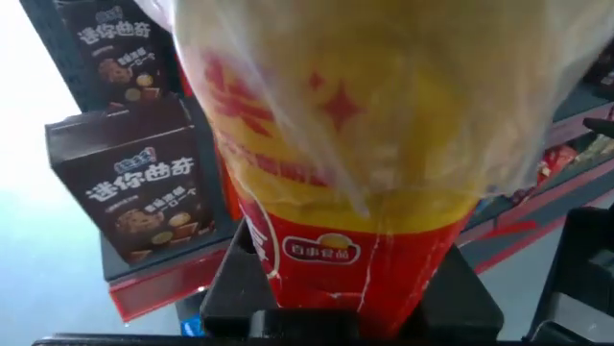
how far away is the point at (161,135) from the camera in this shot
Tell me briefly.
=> About 8.6 inches from the camera.
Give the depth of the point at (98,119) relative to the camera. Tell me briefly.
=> Approximately 8.7 inches.
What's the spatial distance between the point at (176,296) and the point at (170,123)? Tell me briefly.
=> roughly 7.4 inches
